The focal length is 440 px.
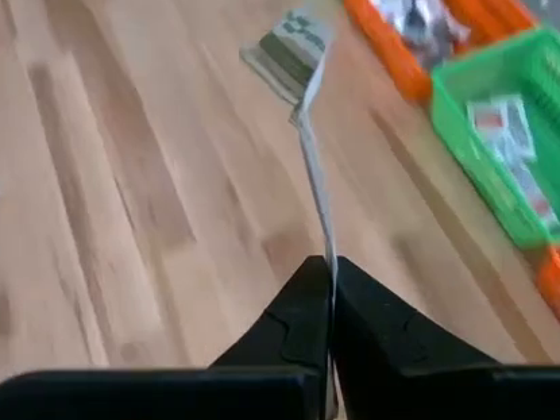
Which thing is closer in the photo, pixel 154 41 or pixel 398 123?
pixel 398 123

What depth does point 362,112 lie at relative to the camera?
0.380 metres

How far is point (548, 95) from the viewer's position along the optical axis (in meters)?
0.352

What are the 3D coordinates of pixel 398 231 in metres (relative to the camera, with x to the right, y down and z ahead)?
(0.092, 0.017, 0.338)

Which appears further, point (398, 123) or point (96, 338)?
point (398, 123)

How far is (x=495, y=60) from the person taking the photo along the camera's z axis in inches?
13.32

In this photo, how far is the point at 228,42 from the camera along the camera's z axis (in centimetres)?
41.4

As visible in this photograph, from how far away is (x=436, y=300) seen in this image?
318 millimetres

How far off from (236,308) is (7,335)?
166mm

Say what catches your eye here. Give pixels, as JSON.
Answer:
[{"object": "strip", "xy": [302, 104]}]

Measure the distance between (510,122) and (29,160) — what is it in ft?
1.336

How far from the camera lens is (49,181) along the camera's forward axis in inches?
14.40

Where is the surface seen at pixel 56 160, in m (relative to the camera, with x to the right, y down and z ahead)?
(-0.190, -0.043, 0.373)

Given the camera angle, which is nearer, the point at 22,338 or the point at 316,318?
the point at 316,318

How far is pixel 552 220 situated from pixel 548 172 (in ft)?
0.164

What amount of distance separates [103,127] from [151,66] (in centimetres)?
7.4

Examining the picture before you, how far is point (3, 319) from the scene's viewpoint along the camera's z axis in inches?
12.78

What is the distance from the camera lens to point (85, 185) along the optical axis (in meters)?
0.363
